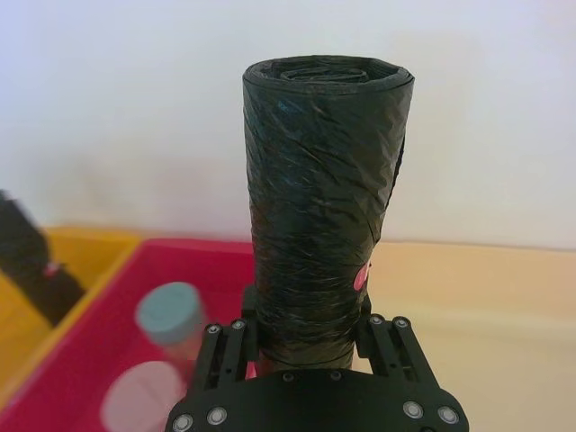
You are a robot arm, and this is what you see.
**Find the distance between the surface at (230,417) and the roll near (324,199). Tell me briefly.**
The distance from the surface at (230,417) to the roll near (324,199) is 6.6 centimetres.

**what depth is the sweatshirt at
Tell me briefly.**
I can't see the sweatshirt here.

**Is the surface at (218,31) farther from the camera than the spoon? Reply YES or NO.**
I can't see the spoon here.

